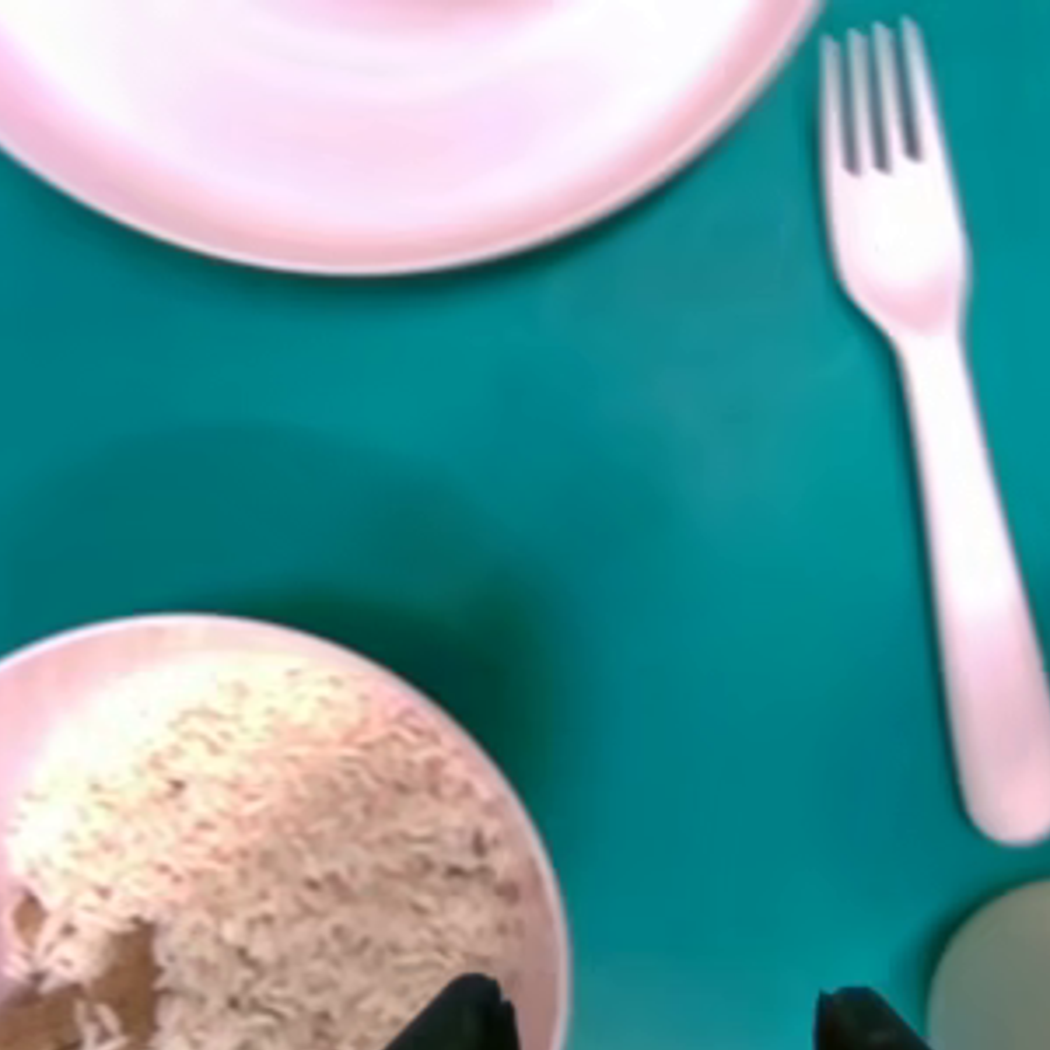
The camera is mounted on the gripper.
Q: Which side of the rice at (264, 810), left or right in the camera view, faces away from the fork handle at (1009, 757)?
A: left
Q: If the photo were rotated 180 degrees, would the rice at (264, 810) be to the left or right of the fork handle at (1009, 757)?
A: right
